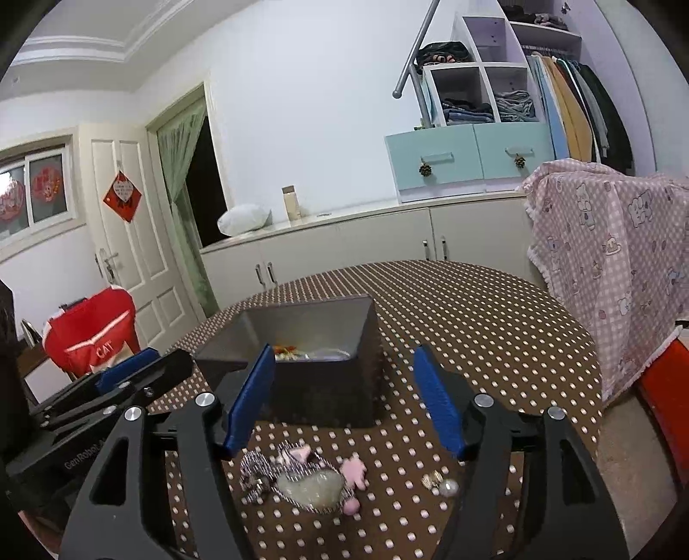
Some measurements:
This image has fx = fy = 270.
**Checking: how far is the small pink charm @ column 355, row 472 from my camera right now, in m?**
0.133

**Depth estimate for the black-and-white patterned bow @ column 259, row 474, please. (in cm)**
14.1

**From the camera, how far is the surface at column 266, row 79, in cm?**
126.2

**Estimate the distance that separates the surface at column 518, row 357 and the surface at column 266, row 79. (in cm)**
182.3

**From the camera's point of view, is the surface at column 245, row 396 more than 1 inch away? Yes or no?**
Yes.

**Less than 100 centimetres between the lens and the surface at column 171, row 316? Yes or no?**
No.

